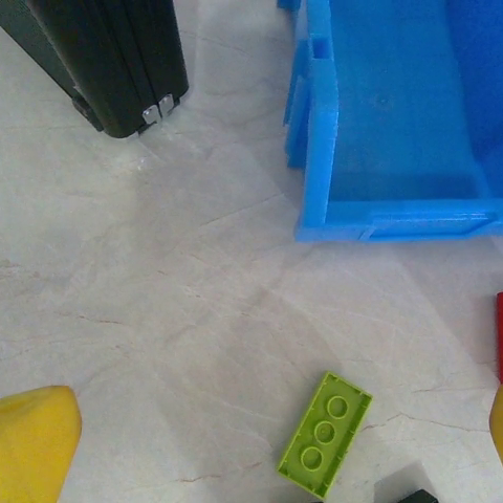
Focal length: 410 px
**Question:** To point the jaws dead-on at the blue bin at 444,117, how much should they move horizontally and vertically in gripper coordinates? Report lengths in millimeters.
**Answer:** right 123 millimeters and up 29 millimeters

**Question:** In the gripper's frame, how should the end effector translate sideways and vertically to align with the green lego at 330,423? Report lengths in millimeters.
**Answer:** right 29 millimeters and down 124 millimeters

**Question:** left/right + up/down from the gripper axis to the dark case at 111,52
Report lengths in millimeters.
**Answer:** left 83 millimeters and up 73 millimeters

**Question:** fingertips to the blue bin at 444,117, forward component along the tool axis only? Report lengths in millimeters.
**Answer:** 253 millimeters

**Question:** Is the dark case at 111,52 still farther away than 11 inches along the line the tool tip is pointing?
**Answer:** no

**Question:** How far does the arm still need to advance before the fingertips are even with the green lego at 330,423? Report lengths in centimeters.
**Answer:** 10.4 centimeters

